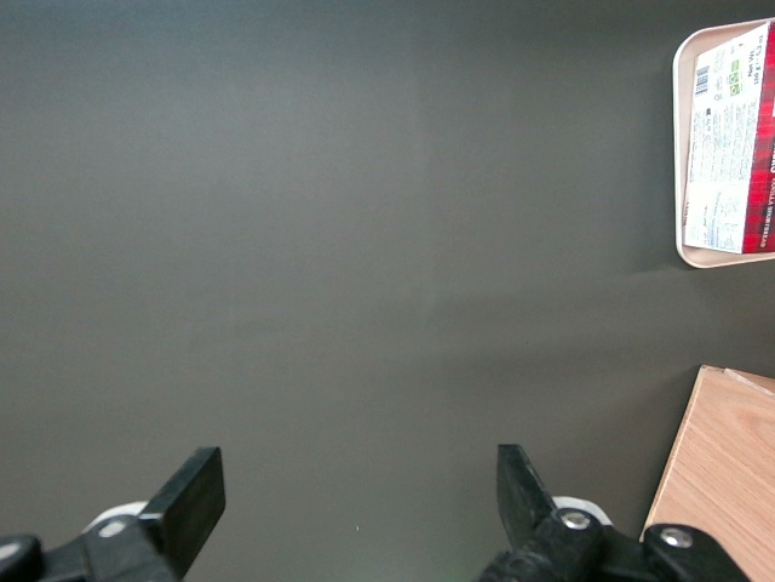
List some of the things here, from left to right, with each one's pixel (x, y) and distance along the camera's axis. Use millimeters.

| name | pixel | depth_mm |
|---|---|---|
| beige plastic tray | [702, 40] | 493 |
| red and white box | [729, 205] | 458 |

